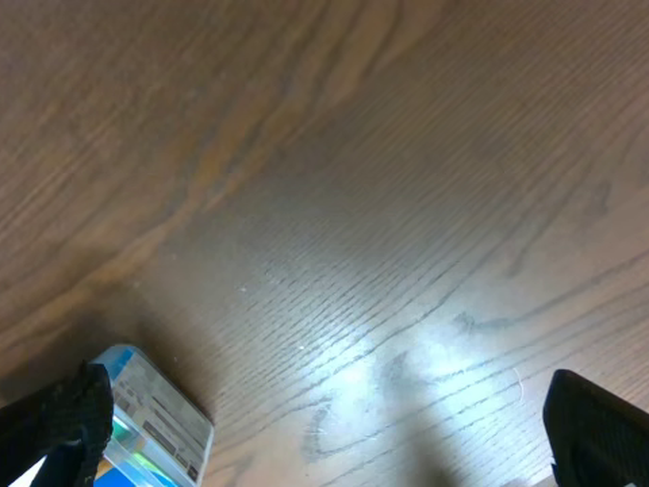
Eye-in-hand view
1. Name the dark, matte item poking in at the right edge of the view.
A gripper finger
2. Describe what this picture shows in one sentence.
A small box with blue and white printing sits by a black gripper finger at the lower left of a shiny brown wooden surface, with another black finger at the right edge.
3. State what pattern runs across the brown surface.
Wood grain
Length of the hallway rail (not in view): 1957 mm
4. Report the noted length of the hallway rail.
The hallway rail is noted as 1957 mm long.
5. What's the camera's distance to the spot at [383, 56]?
0.282 meters, roughly.
